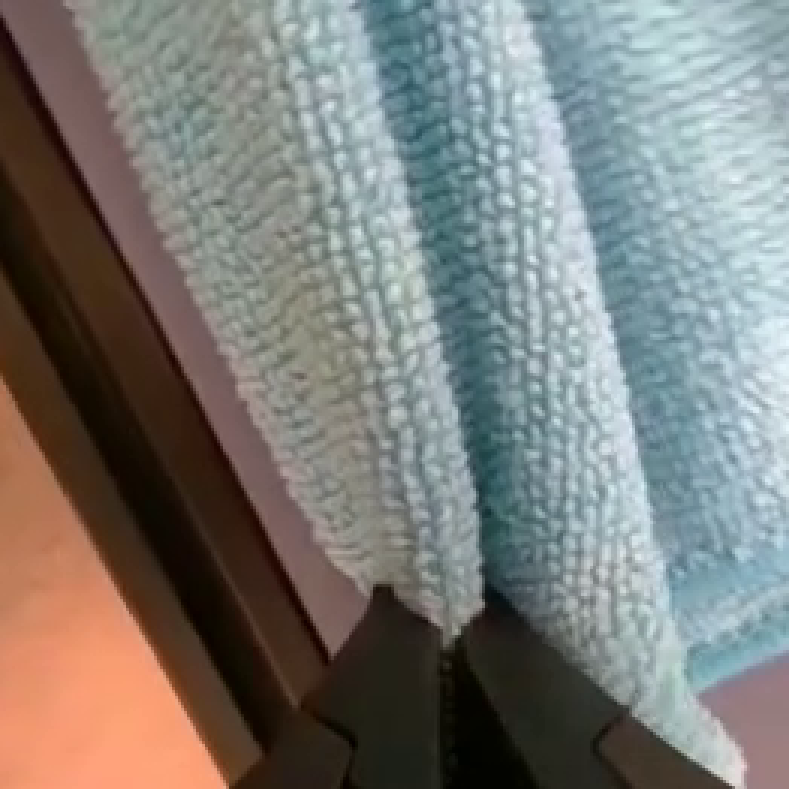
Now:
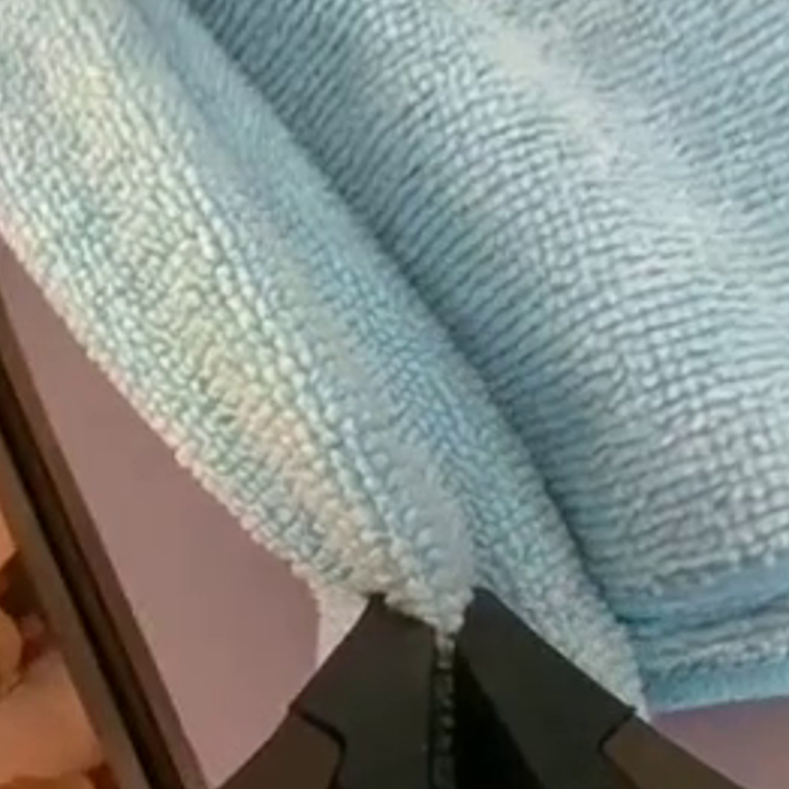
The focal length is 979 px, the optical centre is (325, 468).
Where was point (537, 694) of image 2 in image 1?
on the gripper
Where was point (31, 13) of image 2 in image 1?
out of view
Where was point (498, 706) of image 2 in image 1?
on the gripper
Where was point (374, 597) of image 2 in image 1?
on the gripper
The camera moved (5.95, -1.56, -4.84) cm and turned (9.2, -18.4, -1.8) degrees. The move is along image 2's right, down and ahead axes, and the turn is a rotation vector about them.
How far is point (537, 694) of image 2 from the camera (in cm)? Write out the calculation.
In image 1: it moves with the camera, so can't triangulate
Depth by eye ≈ 7.8 cm
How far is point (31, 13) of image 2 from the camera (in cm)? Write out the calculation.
In image 1: out of view, so can't triangulate
Depth by eye ≈ 10.5 cm
